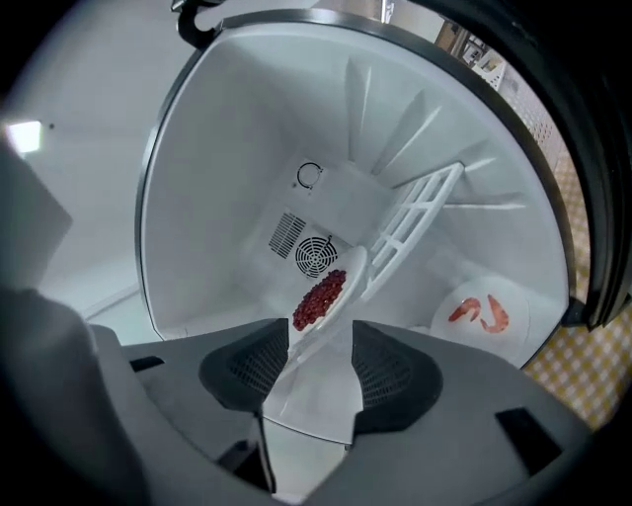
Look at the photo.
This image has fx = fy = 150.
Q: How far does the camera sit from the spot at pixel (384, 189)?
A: 22.5 cm
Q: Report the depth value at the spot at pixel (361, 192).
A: 23.9 cm
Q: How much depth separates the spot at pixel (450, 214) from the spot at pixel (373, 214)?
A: 8.0 cm
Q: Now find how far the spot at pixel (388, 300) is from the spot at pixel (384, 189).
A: 21.2 cm
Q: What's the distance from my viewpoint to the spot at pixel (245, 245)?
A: 29.3 cm
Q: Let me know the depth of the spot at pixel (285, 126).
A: 16.0 cm
